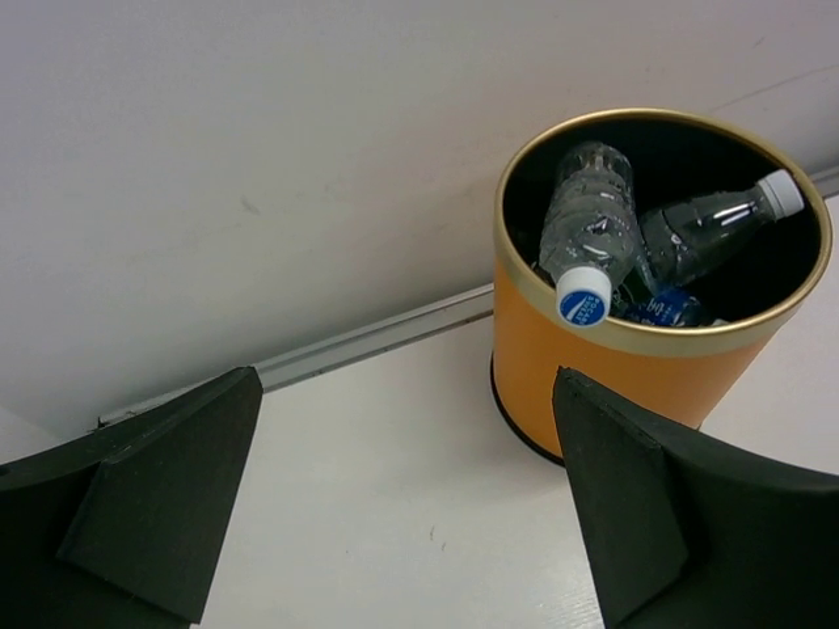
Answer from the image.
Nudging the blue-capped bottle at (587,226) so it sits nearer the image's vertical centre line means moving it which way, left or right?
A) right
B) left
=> B
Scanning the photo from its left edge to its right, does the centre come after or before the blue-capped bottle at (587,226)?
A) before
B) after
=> A
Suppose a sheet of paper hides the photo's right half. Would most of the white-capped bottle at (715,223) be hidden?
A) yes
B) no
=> A
